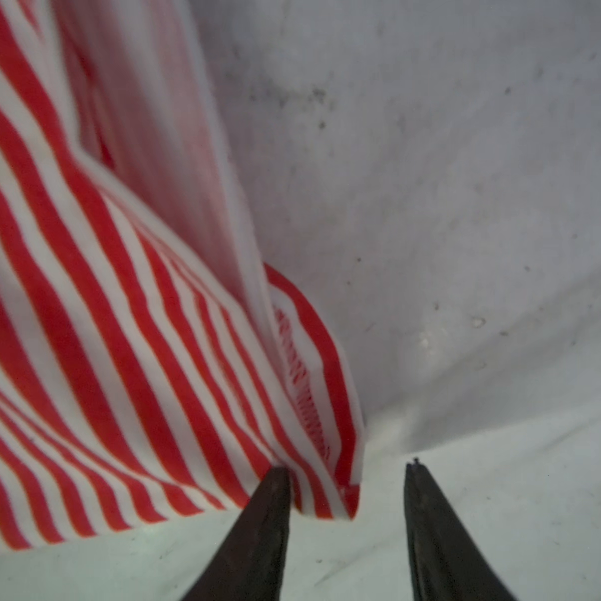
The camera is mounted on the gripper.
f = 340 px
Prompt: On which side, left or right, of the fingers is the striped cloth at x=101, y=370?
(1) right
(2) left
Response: (2)

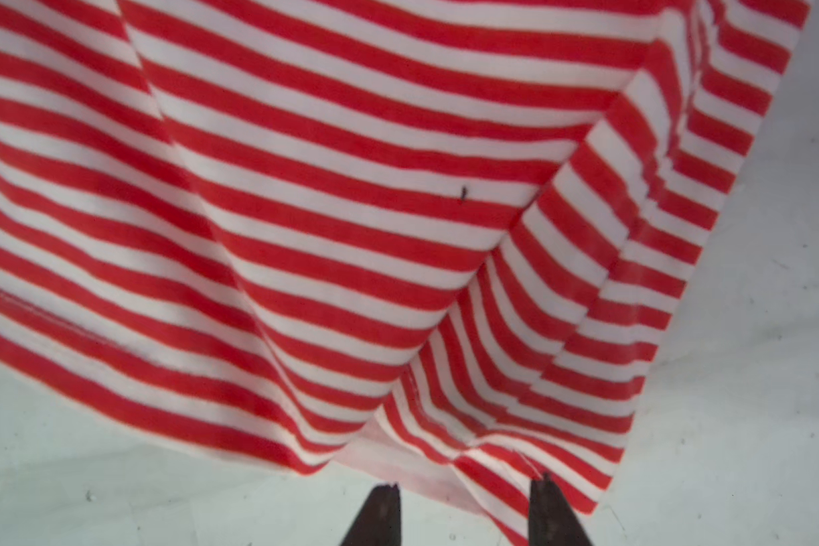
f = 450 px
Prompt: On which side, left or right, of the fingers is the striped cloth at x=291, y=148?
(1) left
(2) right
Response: (1)

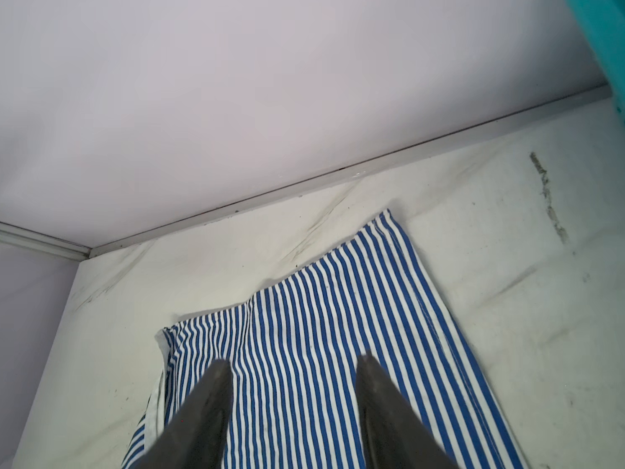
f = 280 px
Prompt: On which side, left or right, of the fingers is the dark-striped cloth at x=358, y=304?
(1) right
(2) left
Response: (1)

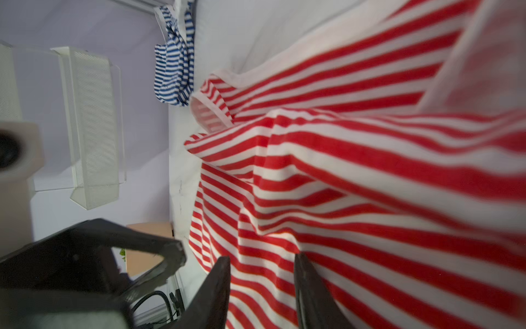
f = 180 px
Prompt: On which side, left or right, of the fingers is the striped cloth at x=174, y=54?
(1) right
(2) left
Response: (2)

